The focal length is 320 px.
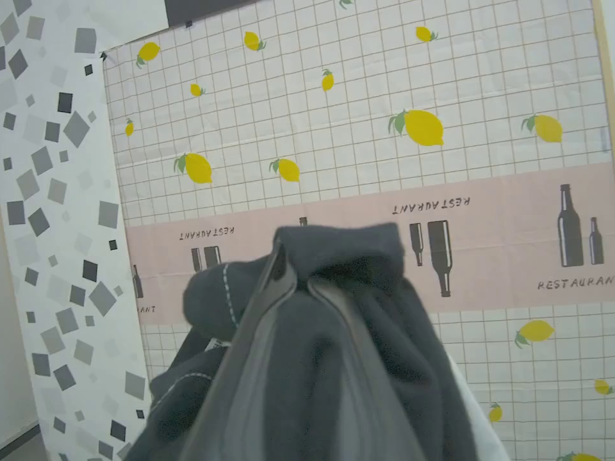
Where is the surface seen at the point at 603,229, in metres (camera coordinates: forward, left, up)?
(0.701, -0.645, 0.002)

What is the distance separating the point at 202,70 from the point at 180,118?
0.463 feet

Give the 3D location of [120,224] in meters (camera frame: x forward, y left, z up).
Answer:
(0.908, 0.565, 0.019)

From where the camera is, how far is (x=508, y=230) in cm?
73.8

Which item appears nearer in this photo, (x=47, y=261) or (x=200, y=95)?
(x=200, y=95)

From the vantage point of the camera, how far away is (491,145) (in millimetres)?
725

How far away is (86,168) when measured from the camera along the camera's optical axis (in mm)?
910

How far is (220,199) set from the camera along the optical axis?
84.7 cm

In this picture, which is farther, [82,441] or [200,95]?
[82,441]

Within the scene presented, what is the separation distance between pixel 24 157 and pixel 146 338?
0.72 m

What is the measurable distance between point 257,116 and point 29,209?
2.758 ft

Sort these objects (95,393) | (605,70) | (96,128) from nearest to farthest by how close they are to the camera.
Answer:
(605,70) < (96,128) < (95,393)

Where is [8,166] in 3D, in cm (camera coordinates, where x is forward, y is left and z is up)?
(96.6, 101.7, 21.7)

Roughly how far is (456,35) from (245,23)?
0.52 metres

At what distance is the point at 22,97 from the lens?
0.93 metres

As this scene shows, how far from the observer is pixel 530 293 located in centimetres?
74.1

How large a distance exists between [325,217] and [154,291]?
1.829 ft

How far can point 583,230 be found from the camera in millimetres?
709

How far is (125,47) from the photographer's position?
2.788 feet

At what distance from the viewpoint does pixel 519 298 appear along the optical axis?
0.75 metres

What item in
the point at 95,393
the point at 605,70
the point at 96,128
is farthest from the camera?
the point at 95,393

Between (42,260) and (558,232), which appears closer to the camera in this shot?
(558,232)

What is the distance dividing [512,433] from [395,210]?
0.61m
